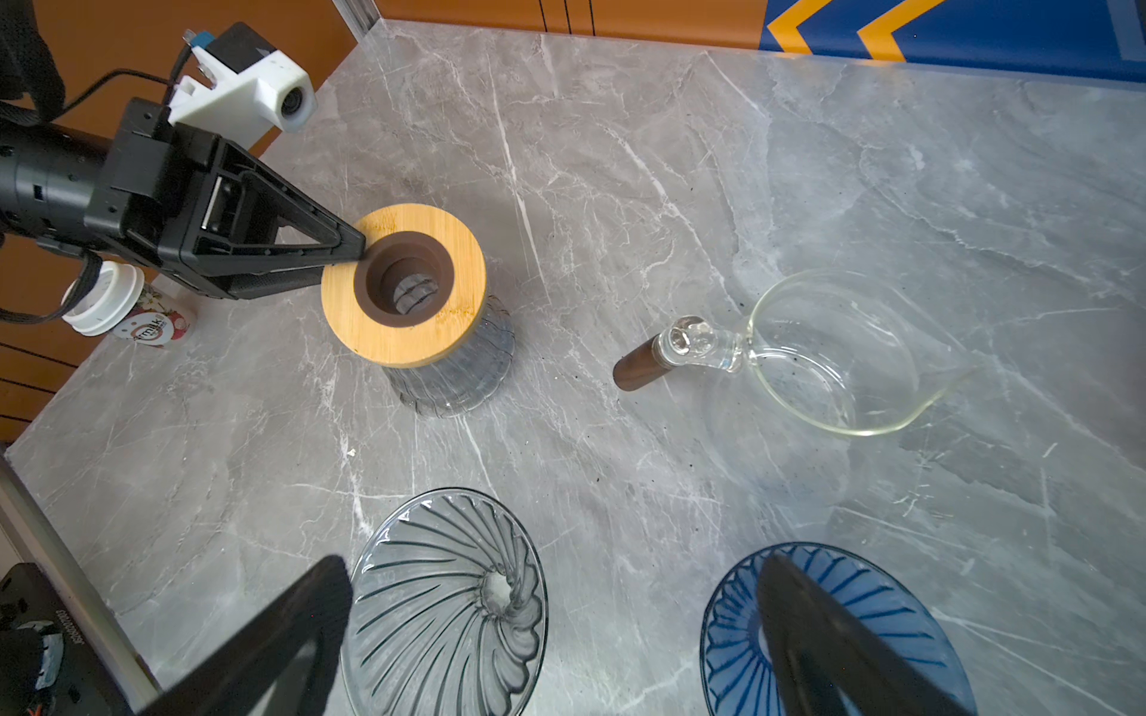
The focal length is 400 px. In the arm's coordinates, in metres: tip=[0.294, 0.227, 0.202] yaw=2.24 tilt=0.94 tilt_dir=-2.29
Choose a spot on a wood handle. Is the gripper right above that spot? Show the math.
Wood handle: at (638, 369)
Spot straight below the gripper: (626, 563)
Offset right in the image ≈ 0.021 m
Offset up in the image ≈ 0.097 m
Image right, in the arm's axes = (cos(yaw), sin(yaw)) = (cos(2.24), sin(2.24)) = (-0.620, 0.784)
Image up, in the arm's axes = (-sin(yaw), cos(yaw)) = (-0.784, -0.620)
Move = offset right × image right + offset up × image up = 0.021 × (-0.620, 0.784) + 0.097 × (-0.784, -0.620) = (-0.089, -0.044) m
Goal = tip + move = (0.294, 0.227) + (-0.089, -0.044) = (0.205, 0.183) m
Length of the move = √((-0.089)² + (-0.044)²) = 0.099 m
Lined up (within 0.02 m)? 0.099 ≥ 0.02, so no
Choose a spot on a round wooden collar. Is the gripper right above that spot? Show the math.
Round wooden collar: at (419, 234)
Spot straight below the gripper: (626, 563)
Offset right in the image ≈ -0.107 m
Offset up in the image ≈ 0.178 m
Image right, in the arm's axes = (cos(yaw), sin(yaw)) = (cos(2.24), sin(2.24)) = (-0.620, 0.784)
Image up, in the arm's axes = (-sin(yaw), cos(yaw)) = (-0.784, -0.620)
Move = offset right × image right + offset up × image up = -0.107 × (-0.620, 0.784) + 0.178 × (-0.784, -0.620) = (-0.073, -0.194) m
Goal = tip + move = (0.294, 0.227) + (-0.073, -0.194) = (0.221, 0.033) m
Length of the move = √((-0.073)² + (-0.194)²) = 0.207 m
Lined up (within 0.02 m)? 0.207 ≥ 0.02, so no
